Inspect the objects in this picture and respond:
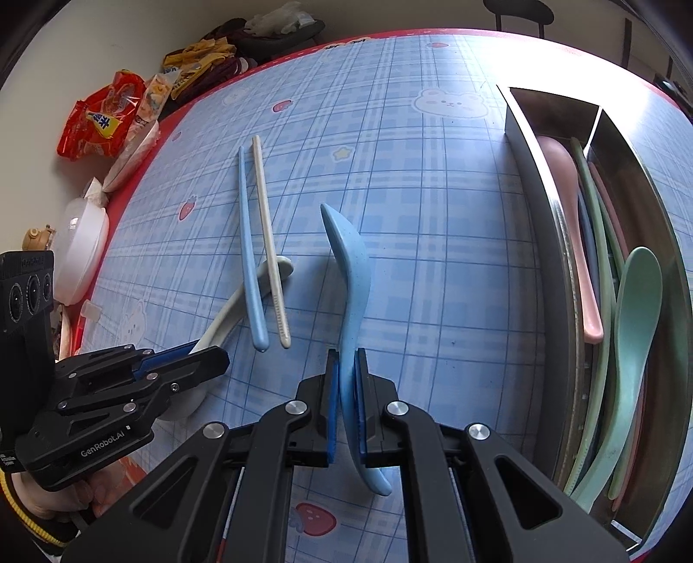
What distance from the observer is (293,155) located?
20.7cm

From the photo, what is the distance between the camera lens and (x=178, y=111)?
454mm

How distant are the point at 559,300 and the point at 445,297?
0.192 feet

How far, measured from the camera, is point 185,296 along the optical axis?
0.193 metres

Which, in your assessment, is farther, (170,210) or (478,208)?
(170,210)

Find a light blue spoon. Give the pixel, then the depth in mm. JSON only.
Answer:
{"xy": [351, 282], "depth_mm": 119}

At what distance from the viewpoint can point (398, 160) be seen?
0.168 metres

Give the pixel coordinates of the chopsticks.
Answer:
(268, 242)

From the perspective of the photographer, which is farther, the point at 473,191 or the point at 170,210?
the point at 170,210

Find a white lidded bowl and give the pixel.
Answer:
(82, 251)

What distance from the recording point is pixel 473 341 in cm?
11.7

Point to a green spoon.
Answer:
[636,303]

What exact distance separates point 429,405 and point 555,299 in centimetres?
7.6

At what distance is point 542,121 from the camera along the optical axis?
4.94 inches

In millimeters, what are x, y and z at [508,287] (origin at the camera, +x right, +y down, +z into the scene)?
(84, 0, 119)

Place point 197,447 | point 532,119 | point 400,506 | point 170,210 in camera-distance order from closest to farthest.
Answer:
point 197,447 → point 400,506 → point 532,119 → point 170,210

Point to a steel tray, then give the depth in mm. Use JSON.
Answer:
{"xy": [549, 260], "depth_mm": 97}

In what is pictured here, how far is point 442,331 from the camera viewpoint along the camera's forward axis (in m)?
0.123

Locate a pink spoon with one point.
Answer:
(567, 173)

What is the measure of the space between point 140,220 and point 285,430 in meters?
0.379

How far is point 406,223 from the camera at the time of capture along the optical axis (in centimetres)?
15.0

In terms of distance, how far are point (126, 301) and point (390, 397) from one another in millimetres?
310

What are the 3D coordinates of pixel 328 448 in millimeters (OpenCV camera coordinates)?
(-4, 42, 61)
